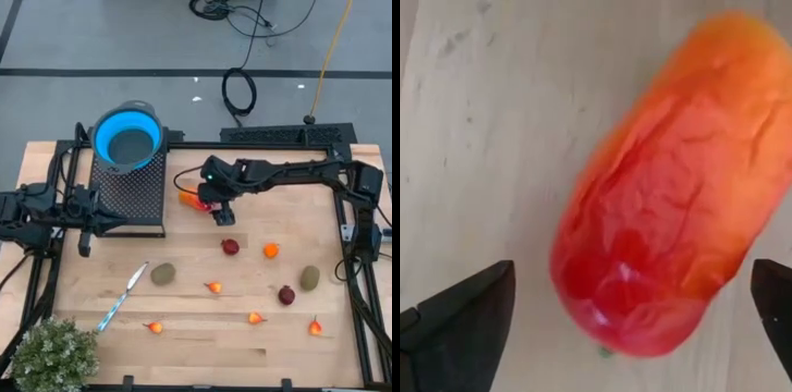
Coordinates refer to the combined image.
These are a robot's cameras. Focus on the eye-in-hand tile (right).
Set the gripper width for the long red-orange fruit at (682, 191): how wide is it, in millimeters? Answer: 51 millimeters.
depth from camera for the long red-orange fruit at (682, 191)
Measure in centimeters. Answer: 10.0 centimeters.
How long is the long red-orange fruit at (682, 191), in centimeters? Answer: 10.2 centimeters.
